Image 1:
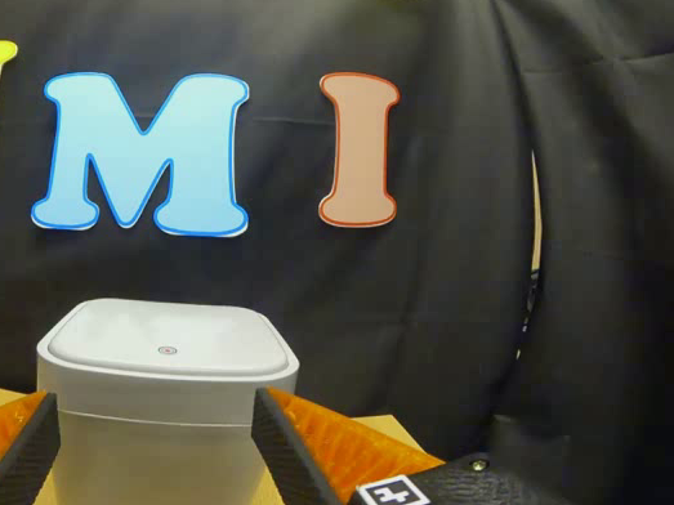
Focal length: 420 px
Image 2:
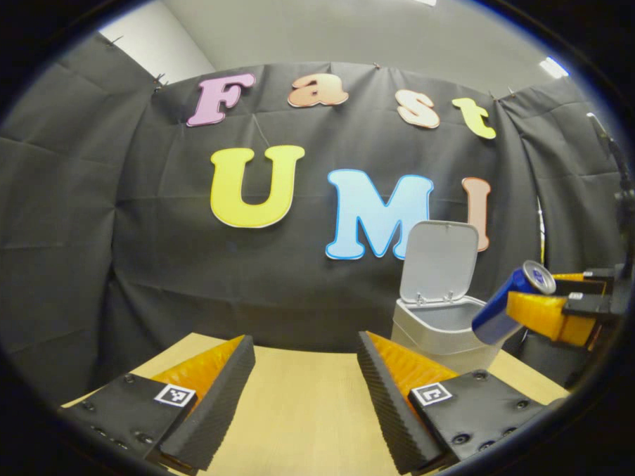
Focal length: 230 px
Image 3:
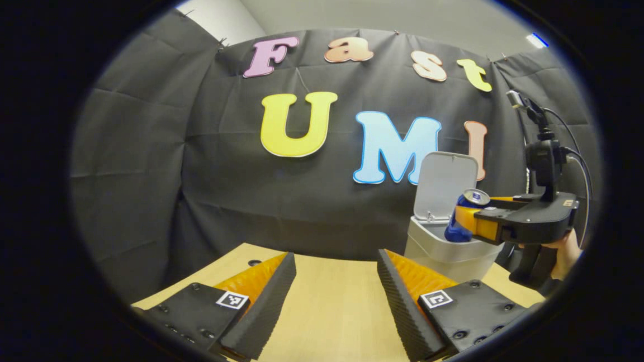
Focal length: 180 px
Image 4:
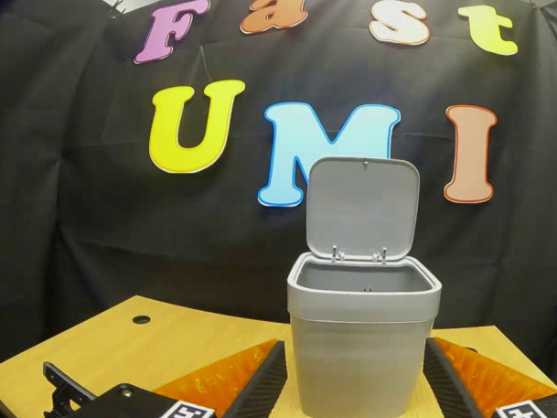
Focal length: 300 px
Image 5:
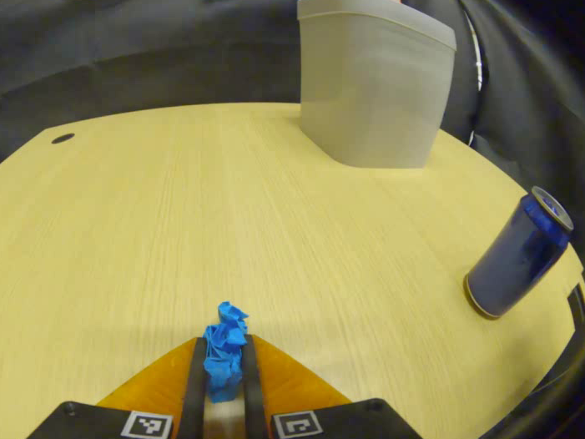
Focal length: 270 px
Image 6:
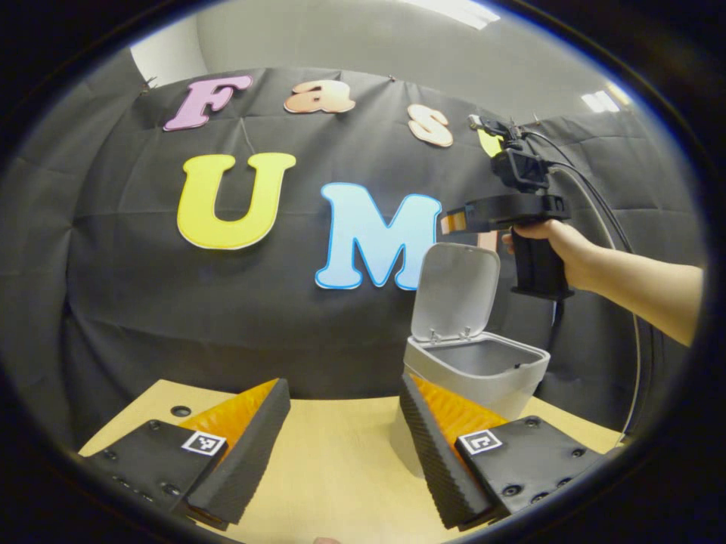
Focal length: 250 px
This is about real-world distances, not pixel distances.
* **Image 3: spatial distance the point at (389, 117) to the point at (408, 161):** 21.9 cm
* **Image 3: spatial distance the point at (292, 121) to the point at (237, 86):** 41.4 cm
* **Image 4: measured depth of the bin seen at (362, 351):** 31.3 cm
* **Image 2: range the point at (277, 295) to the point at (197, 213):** 42.6 cm
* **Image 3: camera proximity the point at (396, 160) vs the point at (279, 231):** The point at (396, 160)
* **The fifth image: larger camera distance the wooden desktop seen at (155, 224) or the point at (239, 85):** The point at (239, 85)
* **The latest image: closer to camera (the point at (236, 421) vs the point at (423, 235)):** The point at (236, 421)
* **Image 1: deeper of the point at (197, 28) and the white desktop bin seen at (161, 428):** The point at (197, 28)
